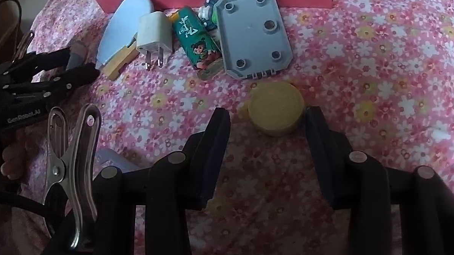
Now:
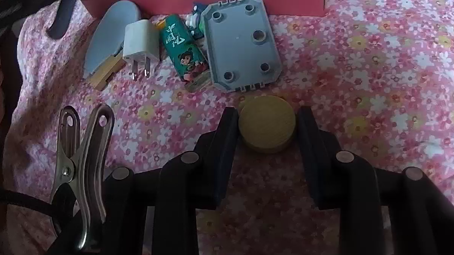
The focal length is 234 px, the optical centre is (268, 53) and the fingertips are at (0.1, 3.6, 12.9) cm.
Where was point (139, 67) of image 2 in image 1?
[152, 58]
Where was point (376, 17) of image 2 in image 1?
[383, 8]
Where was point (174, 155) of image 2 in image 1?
[185, 141]
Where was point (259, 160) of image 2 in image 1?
[269, 143]
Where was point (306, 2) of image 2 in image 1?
out of view
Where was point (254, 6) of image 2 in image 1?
out of view
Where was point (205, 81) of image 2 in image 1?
[218, 69]
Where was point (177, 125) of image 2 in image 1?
[189, 111]
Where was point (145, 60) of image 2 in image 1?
[158, 51]
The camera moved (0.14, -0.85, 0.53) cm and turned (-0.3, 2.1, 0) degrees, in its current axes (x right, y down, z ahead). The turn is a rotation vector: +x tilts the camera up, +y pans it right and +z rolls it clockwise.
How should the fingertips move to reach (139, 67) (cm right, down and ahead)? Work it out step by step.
Match in image 1: (152, 58)
Lens distortion: too large to triangulate
Depth by eye ≈ 17.1 cm
Right of the camera ≈ -10.6 cm
Down from the camera ≈ 1.1 cm
Offset = (right, down, depth) − fingertips = (-10.6, 1.1, 17.1) − (0.1, 3.6, 12.9) = (-10.7, -2.5, 4.2) cm
Would closing now pinch that exact spot? no
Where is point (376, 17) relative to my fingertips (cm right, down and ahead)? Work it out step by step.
Match in image 1: (383, 8)
Lens distortion: too large to triangulate
Depth by eye ≈ 16.6 cm
Right of the camera ≈ 8.3 cm
Down from the camera ≈ -2.8 cm
Offset = (right, down, depth) − fingertips = (8.3, -2.8, 16.6) − (0.1, 3.6, 12.9) = (8.2, -6.4, 3.7) cm
Would closing now pinch that exact spot? no
